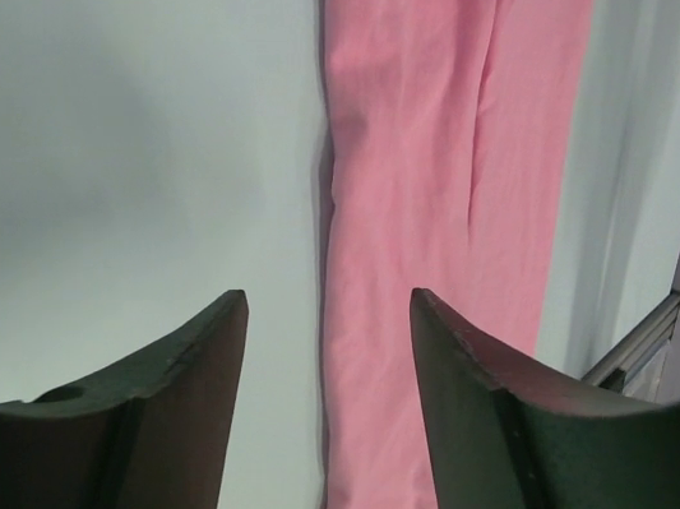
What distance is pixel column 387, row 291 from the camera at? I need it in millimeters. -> Pixel column 387, row 291 sits about 264 millimeters away.
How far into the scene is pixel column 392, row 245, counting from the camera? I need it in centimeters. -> It's about 25 centimeters away.
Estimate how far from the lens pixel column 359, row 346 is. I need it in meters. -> The camera is 0.26 meters from pixel column 359, row 346.
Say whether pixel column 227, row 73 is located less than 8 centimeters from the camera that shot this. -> No
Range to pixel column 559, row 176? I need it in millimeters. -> Looks like 362 millimeters.
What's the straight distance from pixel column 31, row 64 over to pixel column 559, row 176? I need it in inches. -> Best guess: 13 inches.
